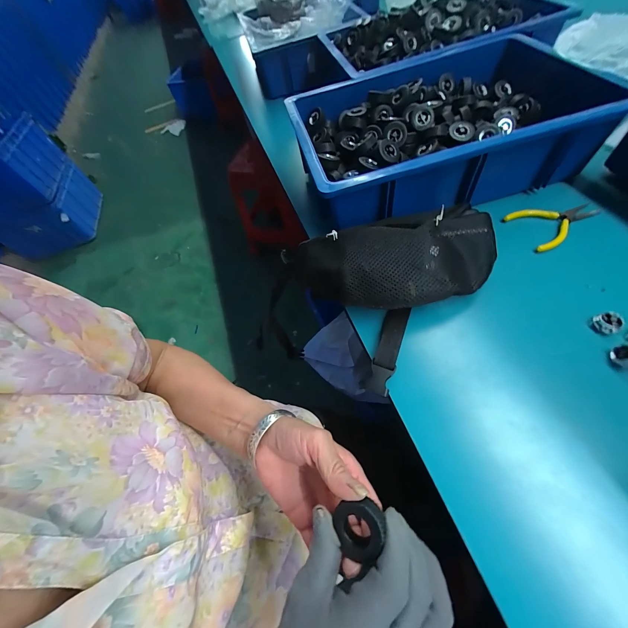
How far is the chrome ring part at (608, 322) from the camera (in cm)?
30.5
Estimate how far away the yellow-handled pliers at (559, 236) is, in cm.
40.1
